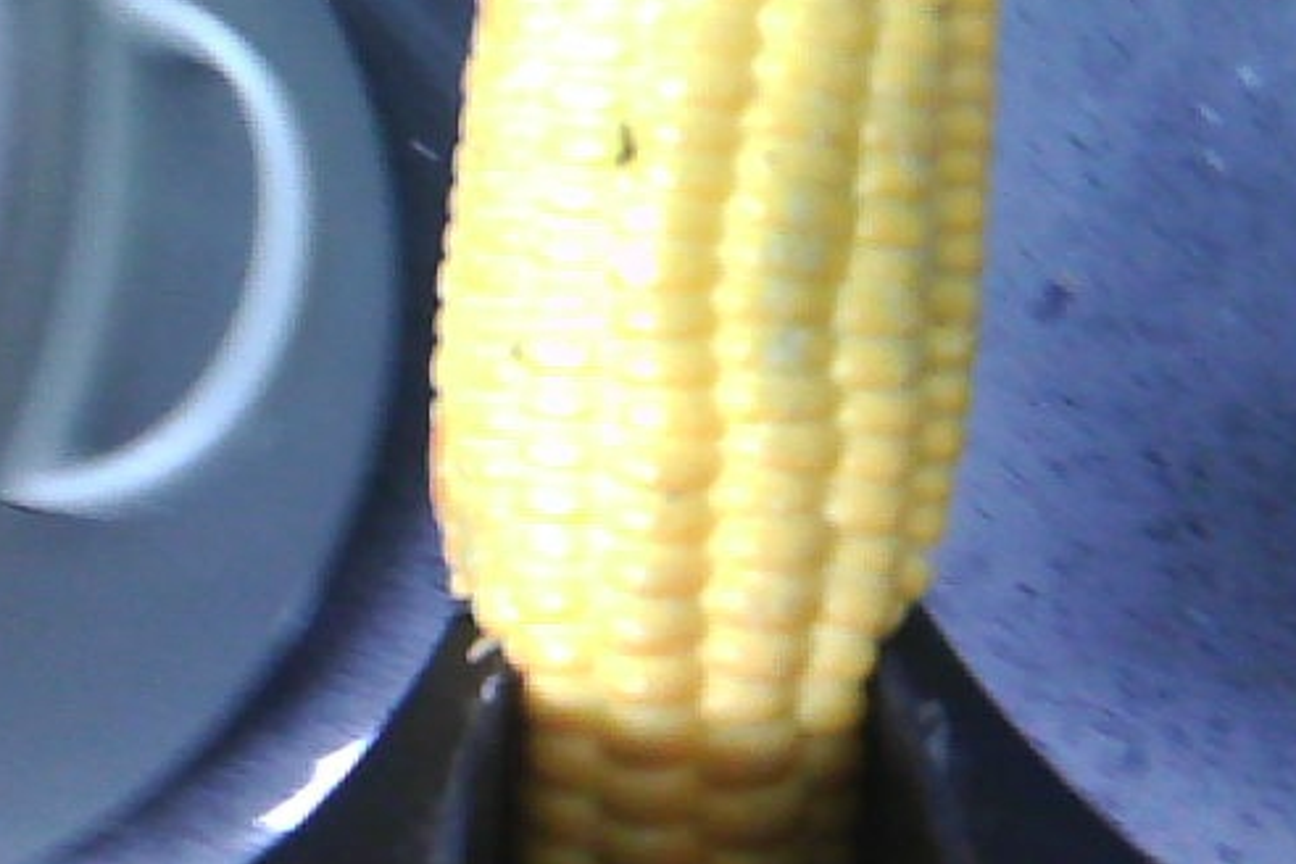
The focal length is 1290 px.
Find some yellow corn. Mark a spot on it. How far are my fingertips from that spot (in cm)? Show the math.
Where the fingertips would meet: pixel (663, 683), depth ≈ 11.7 cm
Yellow corn: pixel (712, 267), depth ≈ 9.1 cm
Forward = object depth − fingertip depth = 9.1 − 11.7 = -2.6 cm
Right of the fingertips ≈ 0.3 cm
Down from the fingertips ≈ -3.6 cm
Distance = √(forward² + right² + down²) = √((-2.6)² + 0.3² + (-3.6)²) = 4.5 cm
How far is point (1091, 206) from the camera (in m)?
0.27
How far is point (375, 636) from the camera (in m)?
0.28
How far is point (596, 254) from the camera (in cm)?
9.2
